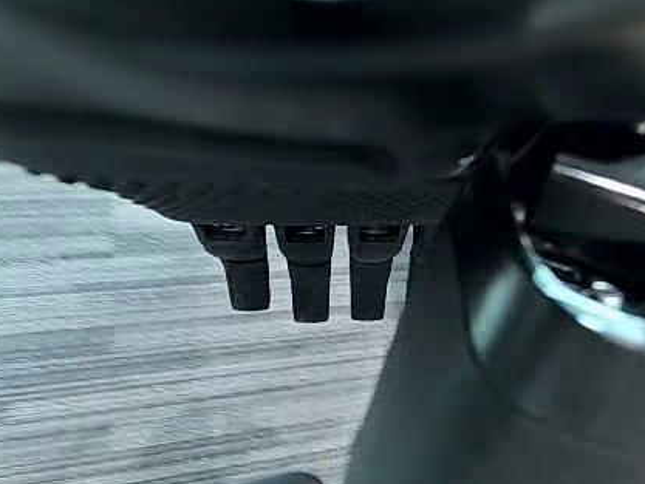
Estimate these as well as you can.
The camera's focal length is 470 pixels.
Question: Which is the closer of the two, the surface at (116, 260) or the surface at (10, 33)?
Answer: surface at (10, 33)

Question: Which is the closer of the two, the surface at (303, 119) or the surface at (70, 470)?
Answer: surface at (303, 119)

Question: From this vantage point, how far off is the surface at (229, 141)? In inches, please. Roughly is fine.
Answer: 2

